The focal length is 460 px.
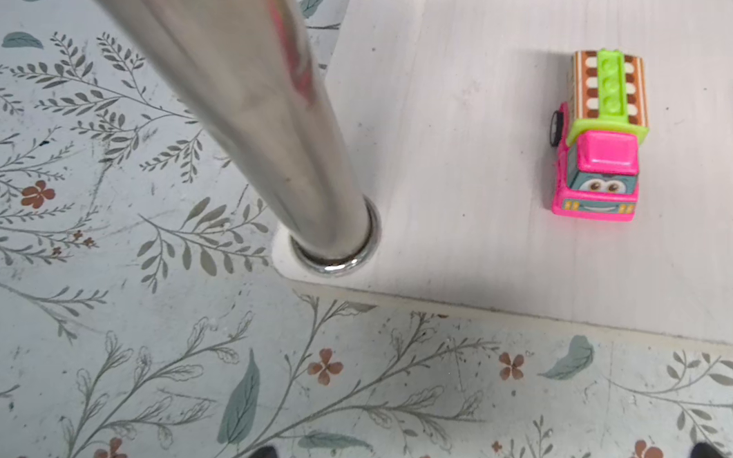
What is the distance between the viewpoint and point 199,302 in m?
0.242

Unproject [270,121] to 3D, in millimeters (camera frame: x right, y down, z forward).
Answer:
(-18, -20, 100)

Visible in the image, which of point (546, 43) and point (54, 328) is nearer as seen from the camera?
point (546, 43)

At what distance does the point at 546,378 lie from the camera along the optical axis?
201mm

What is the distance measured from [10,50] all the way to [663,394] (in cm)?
38.8

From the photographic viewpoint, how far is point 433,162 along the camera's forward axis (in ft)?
0.579

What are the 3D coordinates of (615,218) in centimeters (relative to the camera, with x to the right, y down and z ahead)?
(8.9, -0.3, 15.1)

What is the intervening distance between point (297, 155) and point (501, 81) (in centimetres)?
11.0

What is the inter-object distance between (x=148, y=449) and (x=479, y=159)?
175 millimetres

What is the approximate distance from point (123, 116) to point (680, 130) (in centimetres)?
28.0

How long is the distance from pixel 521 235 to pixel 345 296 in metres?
0.065

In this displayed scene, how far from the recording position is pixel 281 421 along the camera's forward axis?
0.216 m

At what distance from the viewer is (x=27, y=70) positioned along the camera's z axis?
309mm

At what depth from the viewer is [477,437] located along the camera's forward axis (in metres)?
0.199

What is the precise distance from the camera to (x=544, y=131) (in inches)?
6.84

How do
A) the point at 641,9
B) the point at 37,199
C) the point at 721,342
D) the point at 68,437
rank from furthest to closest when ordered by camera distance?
1. the point at 37,199
2. the point at 68,437
3. the point at 641,9
4. the point at 721,342

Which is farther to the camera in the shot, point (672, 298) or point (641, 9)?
point (641, 9)

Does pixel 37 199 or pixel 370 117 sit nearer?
pixel 370 117

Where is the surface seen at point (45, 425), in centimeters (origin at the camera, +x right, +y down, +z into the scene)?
(-12.6, 7.5, 23.4)

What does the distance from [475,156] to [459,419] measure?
0.353 ft

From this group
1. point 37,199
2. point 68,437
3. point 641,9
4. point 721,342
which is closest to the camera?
point 721,342

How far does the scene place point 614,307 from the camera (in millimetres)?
145

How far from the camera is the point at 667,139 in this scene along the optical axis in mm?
163
